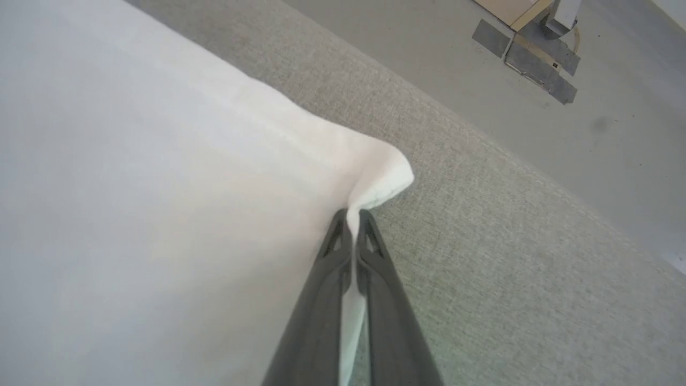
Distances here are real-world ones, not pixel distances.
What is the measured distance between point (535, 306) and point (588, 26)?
0.746 meters

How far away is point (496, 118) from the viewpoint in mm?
500

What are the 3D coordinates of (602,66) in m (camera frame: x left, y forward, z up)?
(-0.556, 0.542, 0.269)

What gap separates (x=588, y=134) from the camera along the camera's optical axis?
526mm

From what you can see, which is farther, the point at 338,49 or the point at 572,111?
the point at 572,111

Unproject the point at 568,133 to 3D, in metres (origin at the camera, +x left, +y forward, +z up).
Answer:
(-0.454, 0.520, 0.116)

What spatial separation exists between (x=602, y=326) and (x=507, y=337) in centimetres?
5.7

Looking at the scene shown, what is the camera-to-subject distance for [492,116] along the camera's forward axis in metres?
0.500

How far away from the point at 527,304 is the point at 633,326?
68mm

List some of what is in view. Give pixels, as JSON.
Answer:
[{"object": "garment", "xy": [383, 174]}]

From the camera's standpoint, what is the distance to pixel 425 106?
0.130 meters

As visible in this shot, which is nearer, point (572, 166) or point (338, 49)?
point (338, 49)

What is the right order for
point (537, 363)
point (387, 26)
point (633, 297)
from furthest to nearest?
point (387, 26), point (633, 297), point (537, 363)

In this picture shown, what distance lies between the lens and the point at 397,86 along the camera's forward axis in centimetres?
13.0

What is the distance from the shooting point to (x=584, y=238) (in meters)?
0.128

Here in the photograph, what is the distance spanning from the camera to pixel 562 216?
12.7 centimetres

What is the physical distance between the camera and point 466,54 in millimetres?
501

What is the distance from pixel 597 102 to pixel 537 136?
0.174m
